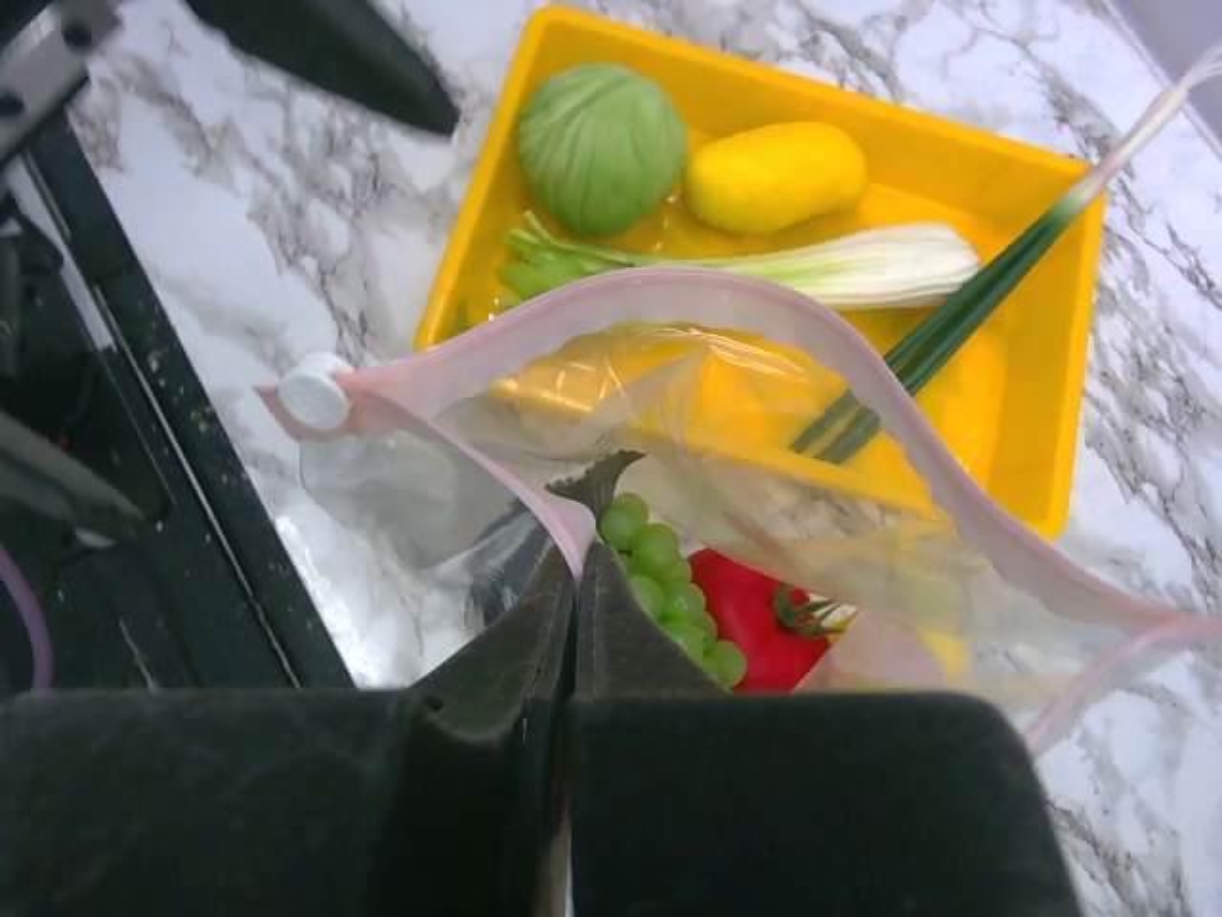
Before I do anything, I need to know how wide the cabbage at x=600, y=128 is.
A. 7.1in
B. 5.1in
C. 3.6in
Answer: C
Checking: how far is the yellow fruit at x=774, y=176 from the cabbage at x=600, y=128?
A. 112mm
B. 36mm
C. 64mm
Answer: A
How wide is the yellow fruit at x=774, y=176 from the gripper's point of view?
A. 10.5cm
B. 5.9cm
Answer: B
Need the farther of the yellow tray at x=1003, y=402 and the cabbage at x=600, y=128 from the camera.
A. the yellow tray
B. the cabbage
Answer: A
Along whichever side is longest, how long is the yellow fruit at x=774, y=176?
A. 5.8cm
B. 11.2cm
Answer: B
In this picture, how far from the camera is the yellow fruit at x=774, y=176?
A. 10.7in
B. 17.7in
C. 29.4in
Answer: B
